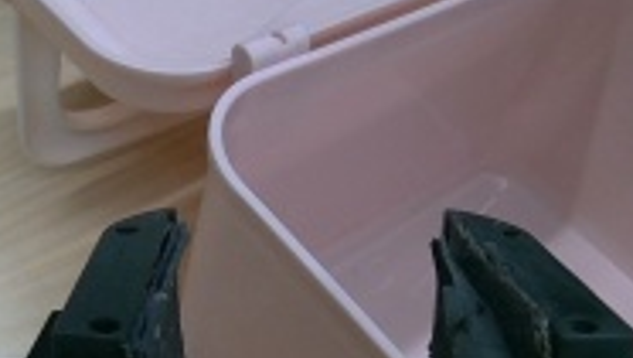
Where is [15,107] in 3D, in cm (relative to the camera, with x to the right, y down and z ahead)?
(-13.4, -3.2, 31.8)

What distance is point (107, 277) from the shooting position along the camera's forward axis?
86 mm

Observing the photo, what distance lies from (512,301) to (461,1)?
0.160 meters

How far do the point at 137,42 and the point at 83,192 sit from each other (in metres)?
0.091

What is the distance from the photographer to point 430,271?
12.63 inches

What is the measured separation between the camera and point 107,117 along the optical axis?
29.9cm

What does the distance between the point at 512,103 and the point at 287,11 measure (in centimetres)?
12.0

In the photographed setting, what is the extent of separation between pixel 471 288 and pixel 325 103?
0.398 feet

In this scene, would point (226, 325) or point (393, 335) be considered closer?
point (226, 325)

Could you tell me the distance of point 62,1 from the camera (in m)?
0.217

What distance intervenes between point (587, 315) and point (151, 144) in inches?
10.50

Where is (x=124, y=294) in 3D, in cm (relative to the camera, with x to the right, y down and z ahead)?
(-2.2, 1.3, 8.2)

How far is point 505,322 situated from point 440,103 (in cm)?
19.2

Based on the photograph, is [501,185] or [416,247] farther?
[501,185]

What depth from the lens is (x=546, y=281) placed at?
0.290ft

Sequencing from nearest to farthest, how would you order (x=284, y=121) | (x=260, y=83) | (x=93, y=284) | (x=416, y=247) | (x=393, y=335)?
(x=93, y=284)
(x=260, y=83)
(x=284, y=121)
(x=393, y=335)
(x=416, y=247)

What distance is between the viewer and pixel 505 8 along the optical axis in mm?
257

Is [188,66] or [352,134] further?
[352,134]

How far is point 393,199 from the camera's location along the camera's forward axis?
0.310 metres

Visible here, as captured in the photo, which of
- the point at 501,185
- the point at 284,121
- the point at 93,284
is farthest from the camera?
the point at 501,185

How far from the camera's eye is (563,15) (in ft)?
0.952

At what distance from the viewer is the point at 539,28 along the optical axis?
287mm

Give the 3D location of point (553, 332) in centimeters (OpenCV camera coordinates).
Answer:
(2.4, 1.6, 7.9)
